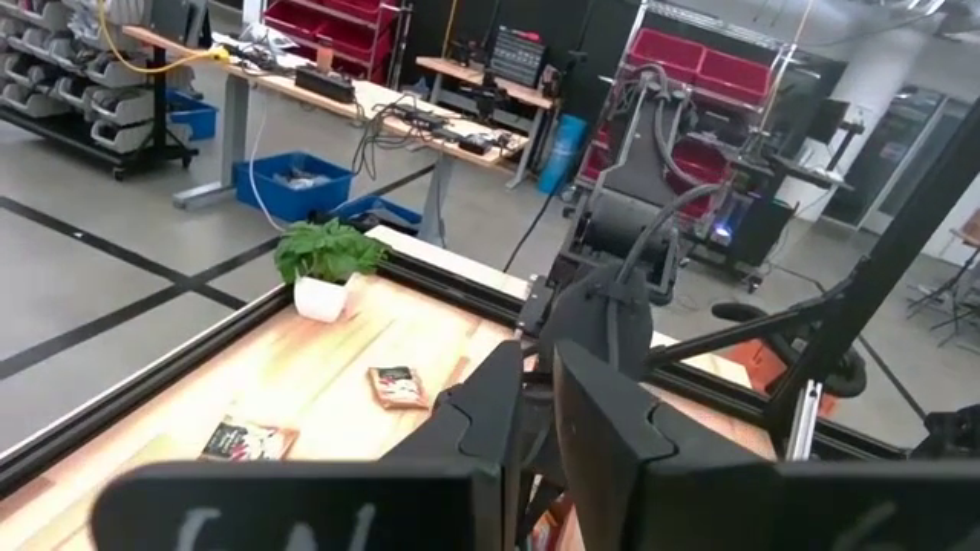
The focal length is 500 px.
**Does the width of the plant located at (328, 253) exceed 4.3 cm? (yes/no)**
Yes.

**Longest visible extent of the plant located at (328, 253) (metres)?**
Estimated 0.14 m.

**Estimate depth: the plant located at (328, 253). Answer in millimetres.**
Looks like 628 mm.

